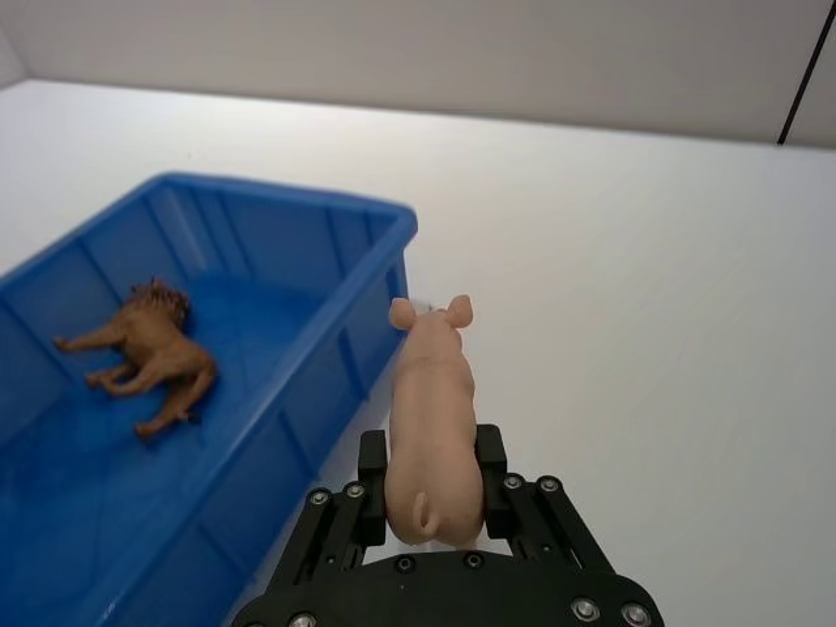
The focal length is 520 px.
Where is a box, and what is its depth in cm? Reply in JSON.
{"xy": [303, 196], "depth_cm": 27.9}
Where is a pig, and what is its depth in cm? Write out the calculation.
Position in the image: (429, 380)
Endpoints: (389, 421), (476, 421)
Size in the image = 476 - 389 = 87 px
Real size ~ 2.7 cm
Depth = focal length * real size / size in the image = 520 * 2.7 / 87 = 16.1 cm
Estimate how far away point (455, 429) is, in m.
0.158
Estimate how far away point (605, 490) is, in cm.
21.6
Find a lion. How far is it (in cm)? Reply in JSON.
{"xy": [148, 350], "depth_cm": 26.3}
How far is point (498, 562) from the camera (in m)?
0.110
